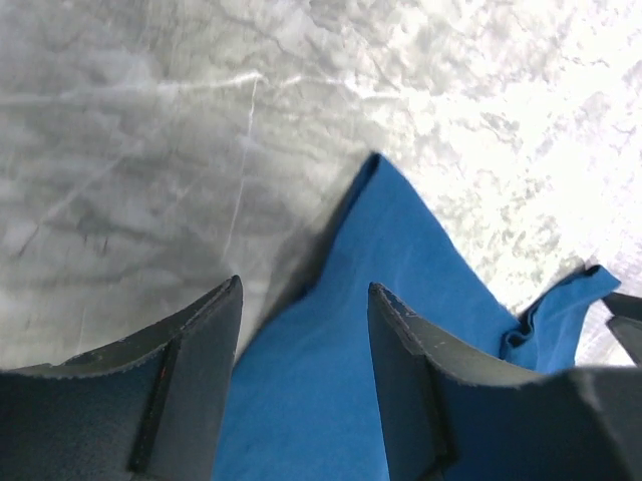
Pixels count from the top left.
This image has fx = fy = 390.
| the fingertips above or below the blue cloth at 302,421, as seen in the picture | above |
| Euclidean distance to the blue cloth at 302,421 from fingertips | 115 millimetres |
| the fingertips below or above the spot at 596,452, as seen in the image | above |
